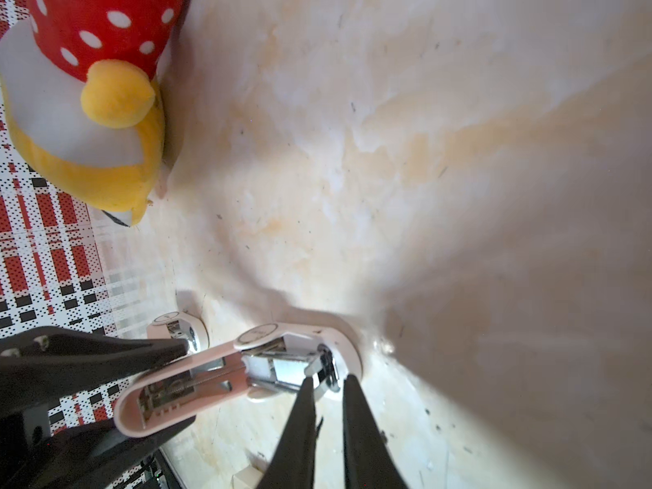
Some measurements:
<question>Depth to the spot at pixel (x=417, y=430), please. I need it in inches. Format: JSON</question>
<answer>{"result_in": 4.0}</answer>
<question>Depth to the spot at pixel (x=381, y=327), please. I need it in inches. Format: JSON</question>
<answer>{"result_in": 4.1}</answer>
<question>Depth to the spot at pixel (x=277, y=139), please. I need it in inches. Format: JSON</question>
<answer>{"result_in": 4.8}</answer>
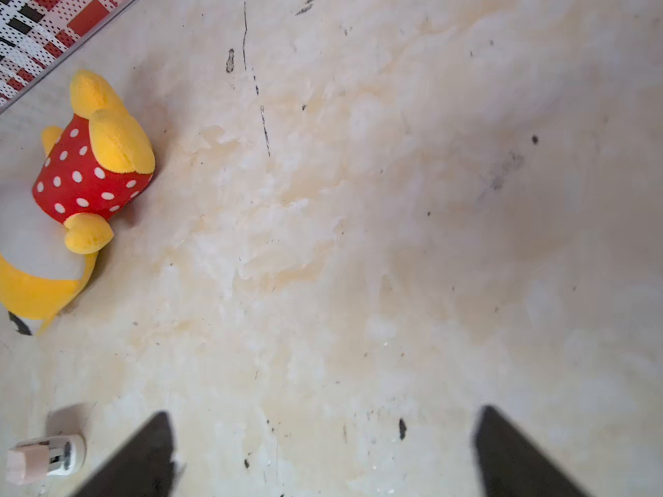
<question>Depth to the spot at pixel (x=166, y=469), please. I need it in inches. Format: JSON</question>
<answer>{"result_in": 3.5}</answer>
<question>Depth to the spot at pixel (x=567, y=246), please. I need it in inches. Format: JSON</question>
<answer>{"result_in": 6.4}</answer>
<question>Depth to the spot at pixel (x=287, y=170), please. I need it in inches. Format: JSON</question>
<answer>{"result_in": 9.6}</answer>
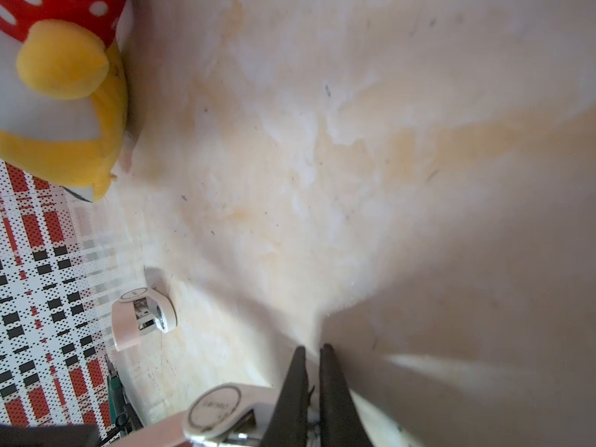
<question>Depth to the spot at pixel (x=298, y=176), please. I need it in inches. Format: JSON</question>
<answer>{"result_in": 3.5}</answer>
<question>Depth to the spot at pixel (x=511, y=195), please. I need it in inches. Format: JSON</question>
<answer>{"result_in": 1.9}</answer>
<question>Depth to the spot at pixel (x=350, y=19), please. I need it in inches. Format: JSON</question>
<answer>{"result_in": 2.5}</answer>
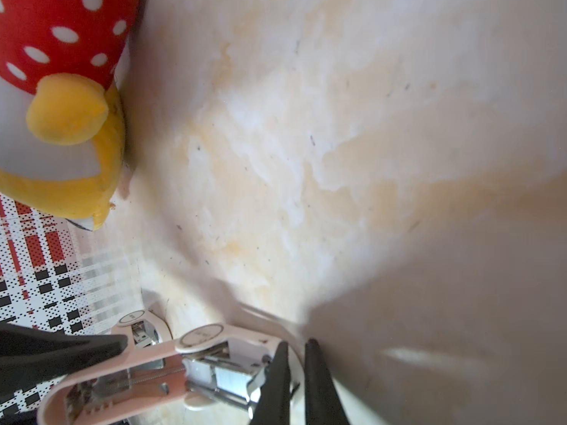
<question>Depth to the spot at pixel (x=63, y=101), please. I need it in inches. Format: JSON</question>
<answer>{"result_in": 5.0}</answer>
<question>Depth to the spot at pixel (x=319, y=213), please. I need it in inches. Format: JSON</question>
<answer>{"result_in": 3.3}</answer>
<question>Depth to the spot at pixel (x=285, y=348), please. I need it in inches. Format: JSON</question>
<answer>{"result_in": 3.5}</answer>
